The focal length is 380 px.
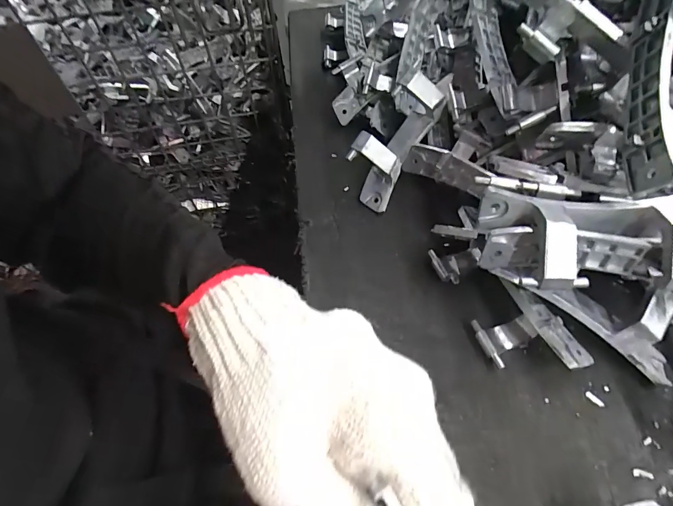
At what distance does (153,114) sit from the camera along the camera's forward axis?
750 mm

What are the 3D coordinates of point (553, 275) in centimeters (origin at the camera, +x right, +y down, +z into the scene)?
(13.1, 1.4, 22.8)

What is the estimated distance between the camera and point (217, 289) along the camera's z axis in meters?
0.167

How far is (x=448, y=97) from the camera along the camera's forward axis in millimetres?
352

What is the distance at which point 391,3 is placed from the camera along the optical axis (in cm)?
40.2

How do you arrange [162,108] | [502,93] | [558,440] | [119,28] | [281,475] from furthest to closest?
[119,28] → [162,108] → [502,93] → [558,440] → [281,475]

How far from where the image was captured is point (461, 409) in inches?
10.86

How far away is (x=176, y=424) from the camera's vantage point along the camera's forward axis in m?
0.356

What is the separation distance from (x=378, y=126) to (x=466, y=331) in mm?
234

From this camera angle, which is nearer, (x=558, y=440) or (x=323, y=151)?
(x=558, y=440)

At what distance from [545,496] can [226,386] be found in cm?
22.8

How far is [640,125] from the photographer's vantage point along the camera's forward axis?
0.755ft

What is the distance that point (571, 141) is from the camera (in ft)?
0.926

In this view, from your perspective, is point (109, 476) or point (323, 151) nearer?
point (109, 476)

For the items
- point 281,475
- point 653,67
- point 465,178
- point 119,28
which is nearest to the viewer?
point 281,475

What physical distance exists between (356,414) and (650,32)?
11.57 inches

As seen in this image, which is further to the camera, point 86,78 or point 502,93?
point 86,78

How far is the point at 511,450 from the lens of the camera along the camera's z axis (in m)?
0.257

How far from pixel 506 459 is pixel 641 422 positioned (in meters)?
0.101

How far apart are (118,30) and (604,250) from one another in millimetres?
1070

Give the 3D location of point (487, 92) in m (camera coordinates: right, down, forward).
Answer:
(0.138, -0.146, 0.346)

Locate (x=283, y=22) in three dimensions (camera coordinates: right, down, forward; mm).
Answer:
(-85, -366, 599)

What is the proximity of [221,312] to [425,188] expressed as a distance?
0.857 feet
